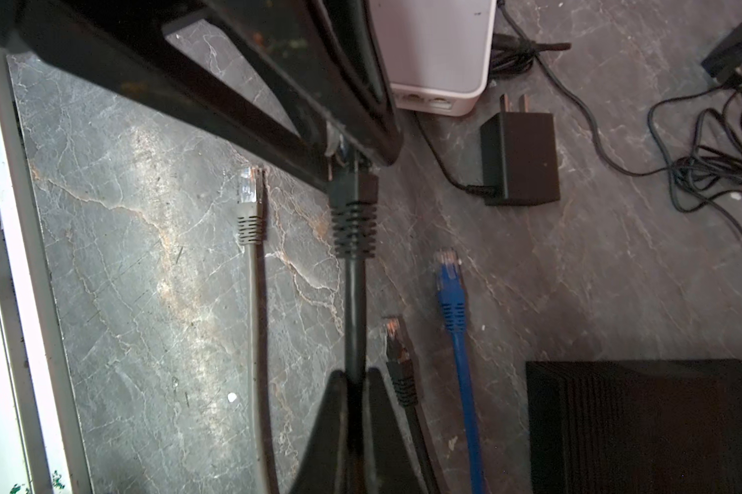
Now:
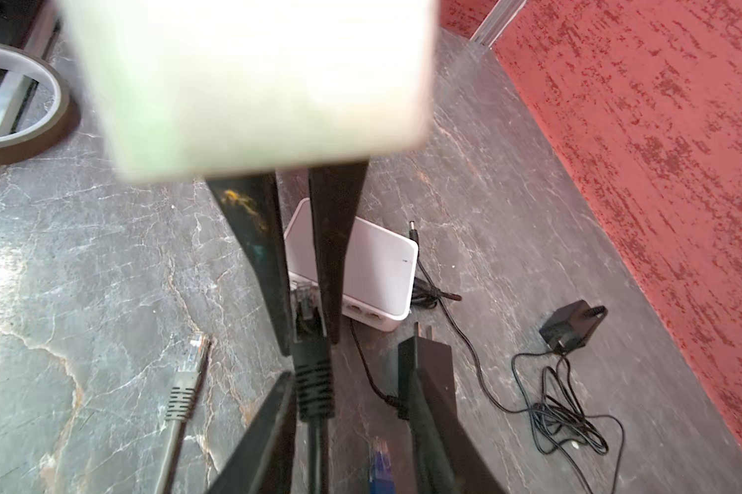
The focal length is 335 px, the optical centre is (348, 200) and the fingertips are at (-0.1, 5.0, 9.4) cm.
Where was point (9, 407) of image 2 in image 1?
[116, 254]
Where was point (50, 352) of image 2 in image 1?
[126, 208]
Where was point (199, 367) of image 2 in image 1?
[257, 195]
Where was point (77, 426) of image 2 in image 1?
[173, 260]
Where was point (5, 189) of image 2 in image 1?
[17, 70]
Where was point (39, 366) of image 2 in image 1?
[124, 221]
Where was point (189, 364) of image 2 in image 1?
[246, 195]
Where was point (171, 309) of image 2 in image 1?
[215, 148]
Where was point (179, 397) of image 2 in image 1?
[245, 225]
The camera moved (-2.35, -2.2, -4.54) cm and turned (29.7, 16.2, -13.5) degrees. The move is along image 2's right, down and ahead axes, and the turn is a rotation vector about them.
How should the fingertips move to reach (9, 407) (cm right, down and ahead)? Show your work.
In image 1: (116, 254)
Lens distortion: small
Without the rotation = (116, 254) rotated by (-29.7, -16.2, 13.5) degrees = (-201, 414)
Shift in x = -201 - 9 = -210 px
Pixels from centre = -201 - 348 = -549 px
Depth = (focal length * move right - pixels from centre * move ahead) / shift = (335 * (-2.35) - (-549) * (-4.54)) / (-210) = (-787.25 - 2492.46) / (-210) = -3279.71 / (-210) = 15.6 cm
Right of the camera: about -15.9 cm
Down from the camera: about 9.0 cm
Offset = (right, down, depth) - fingertips = (-15.9, 9.0, 15.6) - (-0.1, 5.0, 9.4) = (-15.8, 4.0, 6.2) cm
Between the fingers? no
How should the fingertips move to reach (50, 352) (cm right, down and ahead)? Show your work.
In image 1: (126, 208)
Lens distortion: small
Without the rotation = (126, 208) rotated by (-29.7, -16.2, 13.5) degrees = (-116, 337)
Shift in x = -116 - 50 = -166 px
Pixels from centre = -116 - 348 = -464 px
Depth = (focal length * move right - pixels from centre * move ahead) / shift = (335 * (-2.35) - (-464) * (-4.54)) / (-166) = (-787.25 - 2106.56) / (-166) = -2893.81 / (-166) = 17.4 cm
Right of the camera: about -15.5 cm
Down from the camera: about 7.5 cm
Offset = (right, down, depth) - fingertips = (-15.5, 7.5, 17.4) - (-0.1, 5.0, 9.4) = (-15.4, 2.5, 8.0) cm
Between the fingers? no
